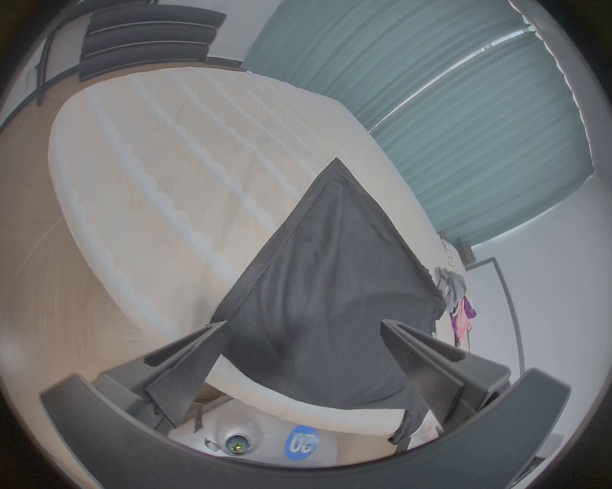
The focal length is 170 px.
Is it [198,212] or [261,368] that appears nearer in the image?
[261,368]

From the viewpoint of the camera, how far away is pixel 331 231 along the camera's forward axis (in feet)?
0.834

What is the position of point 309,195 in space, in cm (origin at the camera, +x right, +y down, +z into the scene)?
(0.5, -7.9, 25.7)

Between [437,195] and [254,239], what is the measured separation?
187.3cm

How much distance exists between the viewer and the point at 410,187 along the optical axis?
1447 mm

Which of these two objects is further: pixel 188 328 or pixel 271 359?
pixel 271 359

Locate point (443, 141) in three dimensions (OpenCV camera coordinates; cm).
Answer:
(120.1, -89.9, 103.0)

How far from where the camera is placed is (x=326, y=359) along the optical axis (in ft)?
0.539

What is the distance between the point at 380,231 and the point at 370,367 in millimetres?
285

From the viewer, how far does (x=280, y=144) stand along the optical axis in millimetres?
273

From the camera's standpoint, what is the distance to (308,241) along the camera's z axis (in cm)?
21.7

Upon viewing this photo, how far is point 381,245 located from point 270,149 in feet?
0.963

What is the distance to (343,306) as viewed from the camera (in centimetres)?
21.4

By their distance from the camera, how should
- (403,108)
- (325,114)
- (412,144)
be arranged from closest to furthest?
(325,114), (403,108), (412,144)

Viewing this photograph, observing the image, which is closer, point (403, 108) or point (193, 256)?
point (193, 256)

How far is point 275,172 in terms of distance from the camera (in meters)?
0.234

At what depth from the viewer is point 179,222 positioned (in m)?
0.130

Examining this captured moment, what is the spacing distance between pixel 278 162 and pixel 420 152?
160.9 centimetres

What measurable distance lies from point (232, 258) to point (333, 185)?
9.46 inches

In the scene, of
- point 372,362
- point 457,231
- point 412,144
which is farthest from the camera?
point 457,231

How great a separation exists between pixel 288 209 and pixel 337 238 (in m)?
0.090

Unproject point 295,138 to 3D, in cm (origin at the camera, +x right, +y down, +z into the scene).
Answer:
(-2.3, -22.7, 31.5)

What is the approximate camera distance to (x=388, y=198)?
556 millimetres
